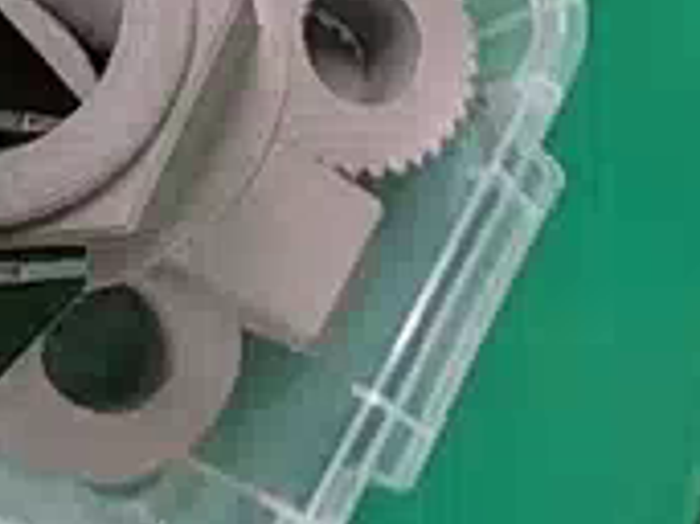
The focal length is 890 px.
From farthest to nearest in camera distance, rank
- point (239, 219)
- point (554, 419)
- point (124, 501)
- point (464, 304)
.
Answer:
1. point (554, 419)
2. point (124, 501)
3. point (464, 304)
4. point (239, 219)

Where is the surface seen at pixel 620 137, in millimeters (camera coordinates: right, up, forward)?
(166, 77, 527)

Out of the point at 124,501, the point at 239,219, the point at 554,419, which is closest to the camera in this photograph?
the point at 239,219

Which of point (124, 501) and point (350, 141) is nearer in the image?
point (350, 141)

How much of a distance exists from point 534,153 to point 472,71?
0.049 metres

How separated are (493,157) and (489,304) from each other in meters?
0.054

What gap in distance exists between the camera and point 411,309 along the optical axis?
0.305 meters

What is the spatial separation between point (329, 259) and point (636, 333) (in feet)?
0.998

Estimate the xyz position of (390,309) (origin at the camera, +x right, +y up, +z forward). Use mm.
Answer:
(15, -16, 316)

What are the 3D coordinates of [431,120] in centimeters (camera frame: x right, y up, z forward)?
(3.3, 5.6, 34.6)

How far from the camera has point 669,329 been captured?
0.538 metres

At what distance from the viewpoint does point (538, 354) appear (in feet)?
1.630

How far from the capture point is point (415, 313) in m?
0.303

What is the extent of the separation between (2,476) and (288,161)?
5.30 inches

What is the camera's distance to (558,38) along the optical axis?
330 mm

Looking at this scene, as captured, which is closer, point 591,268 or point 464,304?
point 464,304

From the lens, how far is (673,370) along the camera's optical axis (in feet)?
1.765

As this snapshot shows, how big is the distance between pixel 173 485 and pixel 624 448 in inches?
10.94

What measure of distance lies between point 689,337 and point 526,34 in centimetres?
28.1

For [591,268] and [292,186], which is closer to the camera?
[292,186]

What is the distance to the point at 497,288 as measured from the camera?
0.322 meters

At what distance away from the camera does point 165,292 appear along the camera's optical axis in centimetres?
35.7

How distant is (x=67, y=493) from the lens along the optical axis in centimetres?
32.3
